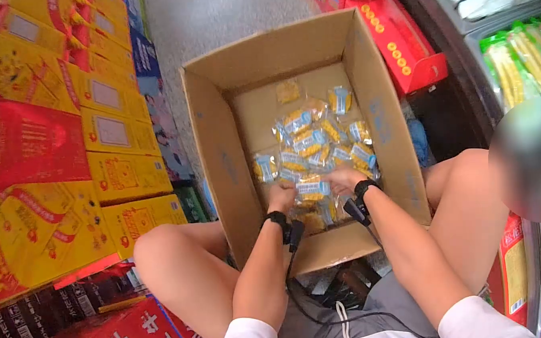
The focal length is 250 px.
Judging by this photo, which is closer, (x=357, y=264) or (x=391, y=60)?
(x=391, y=60)

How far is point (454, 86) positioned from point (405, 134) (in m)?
0.220

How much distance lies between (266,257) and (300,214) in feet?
1.250

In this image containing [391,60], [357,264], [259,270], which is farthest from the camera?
[357,264]

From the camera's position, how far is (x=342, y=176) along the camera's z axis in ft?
1.811

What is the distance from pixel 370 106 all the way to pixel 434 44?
0.817ft

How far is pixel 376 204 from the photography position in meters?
0.410

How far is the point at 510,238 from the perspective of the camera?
0.985ft

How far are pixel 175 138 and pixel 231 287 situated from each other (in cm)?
64.4

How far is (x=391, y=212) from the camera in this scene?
1.209 ft

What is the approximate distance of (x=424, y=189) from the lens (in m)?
0.434

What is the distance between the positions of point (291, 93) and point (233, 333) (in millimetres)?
694

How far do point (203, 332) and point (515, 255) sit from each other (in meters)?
0.618

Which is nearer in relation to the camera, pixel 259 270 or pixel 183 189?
pixel 259 270

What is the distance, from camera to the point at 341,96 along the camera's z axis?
746 millimetres

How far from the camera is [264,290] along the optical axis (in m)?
0.330

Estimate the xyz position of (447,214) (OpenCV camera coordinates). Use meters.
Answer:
(0.246, 0.064, 0.276)

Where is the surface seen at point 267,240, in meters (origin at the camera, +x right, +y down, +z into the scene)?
(-0.008, 0.125, 0.420)

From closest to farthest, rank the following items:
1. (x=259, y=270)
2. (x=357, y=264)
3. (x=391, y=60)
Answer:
(x=259, y=270)
(x=391, y=60)
(x=357, y=264)

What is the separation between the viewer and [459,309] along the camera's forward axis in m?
0.175

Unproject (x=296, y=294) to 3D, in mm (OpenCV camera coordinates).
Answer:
(44, 250, 444)

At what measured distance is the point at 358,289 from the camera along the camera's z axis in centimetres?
48.9
